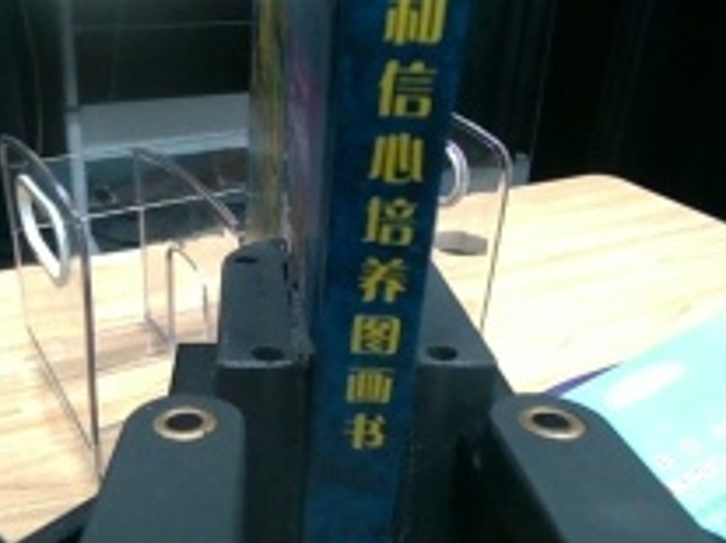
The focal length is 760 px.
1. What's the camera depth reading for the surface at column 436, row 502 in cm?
8.5
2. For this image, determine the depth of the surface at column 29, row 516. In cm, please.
33.8
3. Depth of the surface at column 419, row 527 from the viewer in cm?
8.5
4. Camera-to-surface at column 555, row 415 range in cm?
8.0
